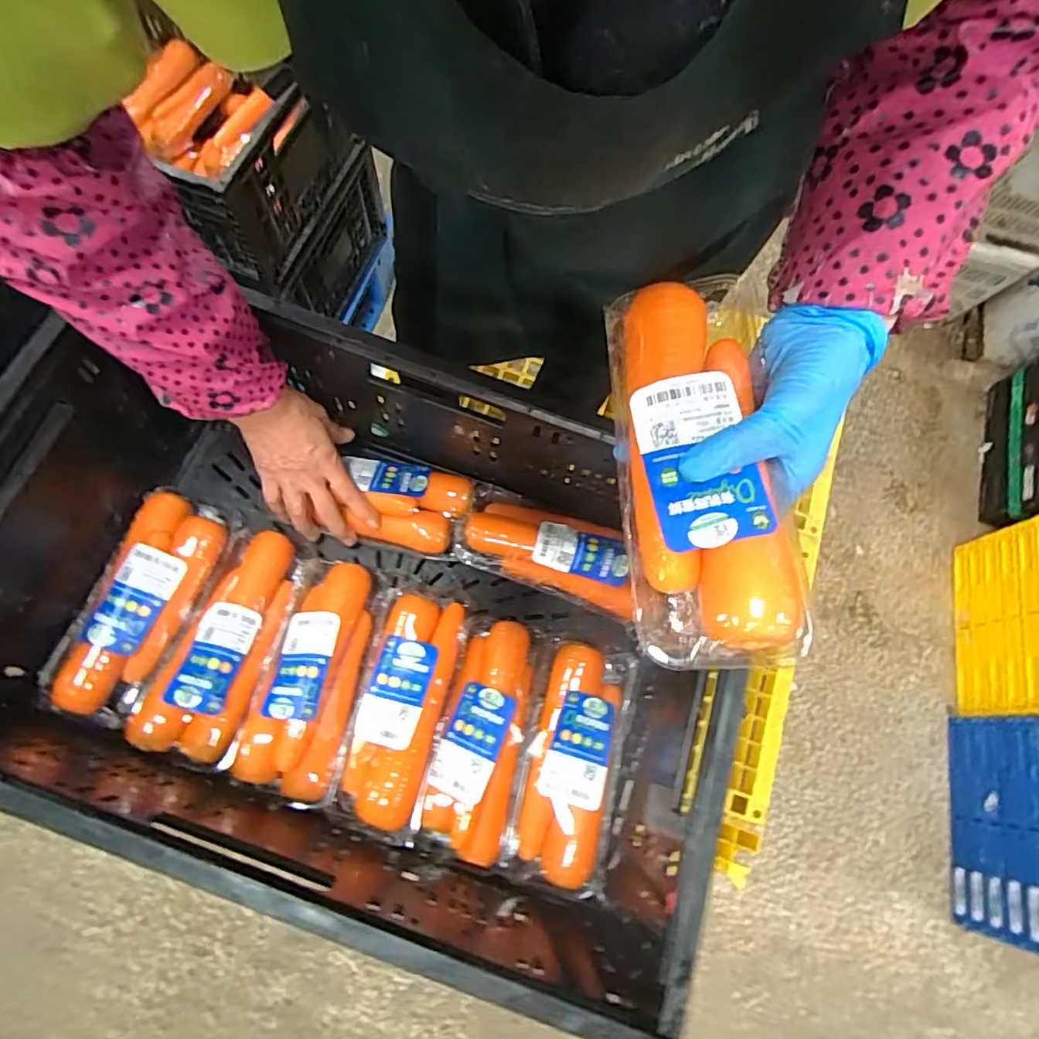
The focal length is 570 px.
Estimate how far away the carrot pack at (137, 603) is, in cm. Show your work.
Endpoints: (188, 500), (80, 715)
Real size ≈ 24.1 cm
Apparent size = √((188 - 80)² + (715 - 500)²) = 241 px
Depth = focal length · real size / apparent size = 570 · 24.1 / 241 = 57.0 cm
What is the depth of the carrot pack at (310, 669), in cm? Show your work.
Endpoints: (351, 563), (285, 798)
Real size ≈ 23.9 cm
Apparent size = √((351 - 285)² + (798 - 563)²) = 244 px
Depth = focal length · real size / apparent size = 570 · 23.9 / 244 = 55.8 cm
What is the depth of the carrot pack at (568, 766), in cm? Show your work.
Endpoints: (587, 644), (548, 884)
Real size ≈ 24.1 cm
Apparent size = √((587 - 548)² + (884 - 644)²) = 243 px
Depth = focal length · real size / apparent size = 570 · 24.1 / 243 = 56.5 cm
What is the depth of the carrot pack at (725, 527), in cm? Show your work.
Endpoints: (683, 284), (728, 667)
Real size ≈ 22.6 cm
Apparent size = √((728 - 683)² + (667 - 284)²) = 386 px
Depth = focal length · real size / apparent size = 570 · 22.6 / 386 = 33.4 cm
